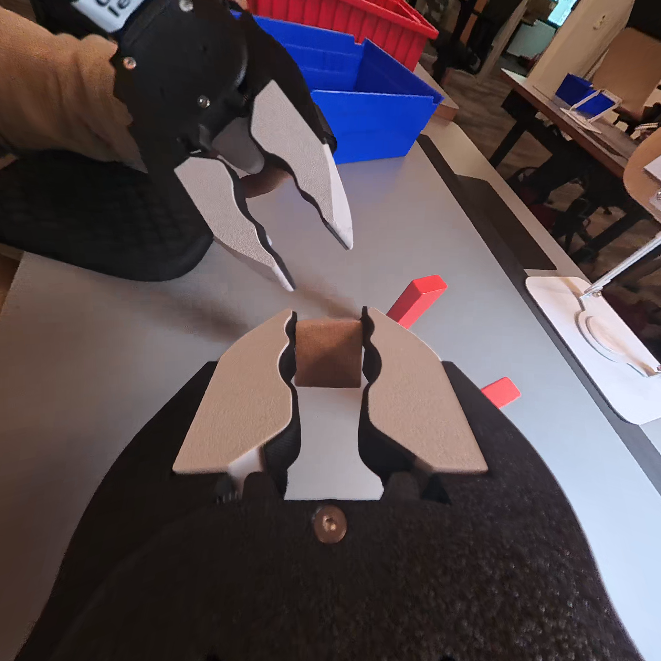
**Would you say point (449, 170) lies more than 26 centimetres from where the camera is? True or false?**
true

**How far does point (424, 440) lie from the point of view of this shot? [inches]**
2.7 inches

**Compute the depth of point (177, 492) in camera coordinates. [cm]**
5.8 centimetres

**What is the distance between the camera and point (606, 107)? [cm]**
150.5 centimetres

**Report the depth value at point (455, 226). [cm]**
45.7 centimetres

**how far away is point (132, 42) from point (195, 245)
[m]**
0.142 metres

